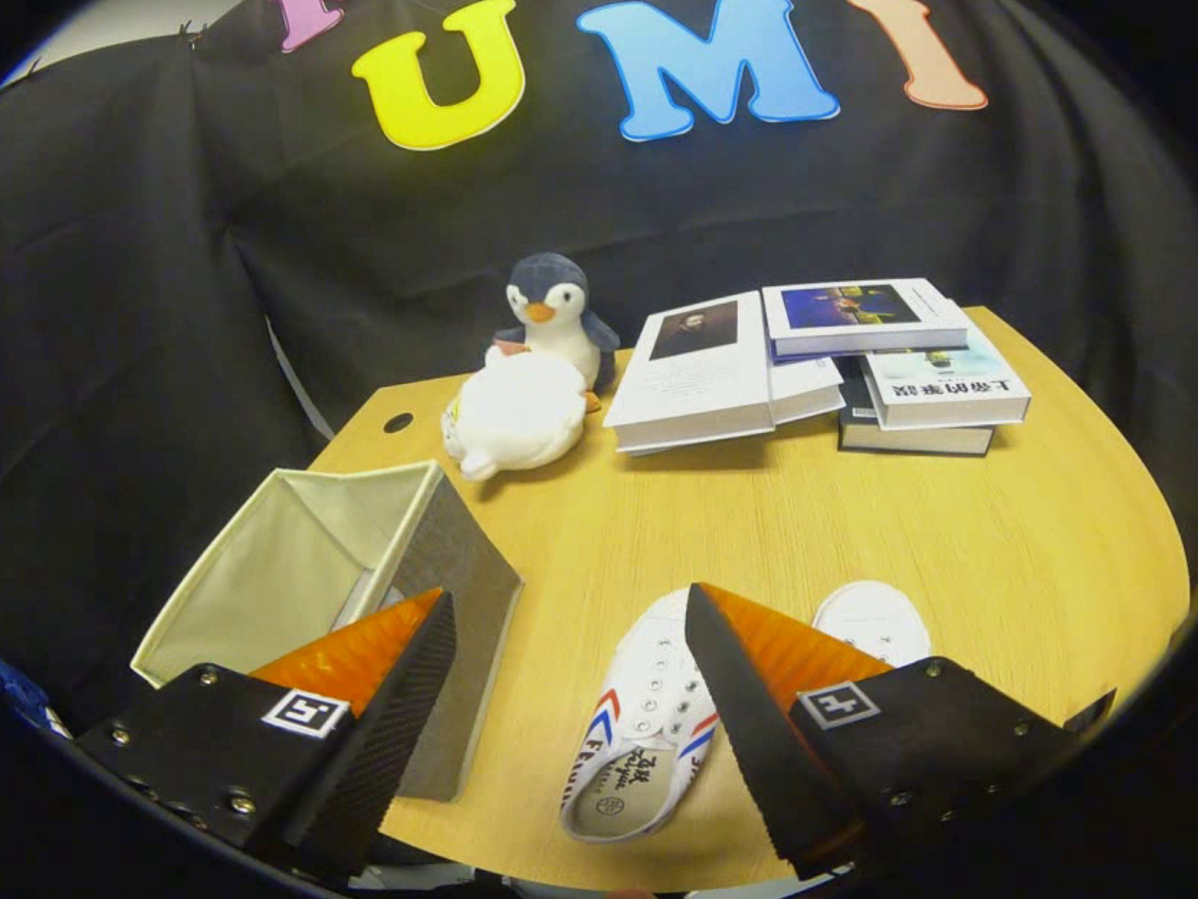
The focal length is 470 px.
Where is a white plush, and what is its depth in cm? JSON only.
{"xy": [514, 417], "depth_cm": 50.5}
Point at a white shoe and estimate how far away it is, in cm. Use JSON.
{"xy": [647, 737], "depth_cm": 20.3}
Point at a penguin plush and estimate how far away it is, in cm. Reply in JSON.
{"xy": [564, 331], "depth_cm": 59.1}
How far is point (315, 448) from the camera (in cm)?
108.3
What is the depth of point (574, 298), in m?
0.568
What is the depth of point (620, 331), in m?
0.841
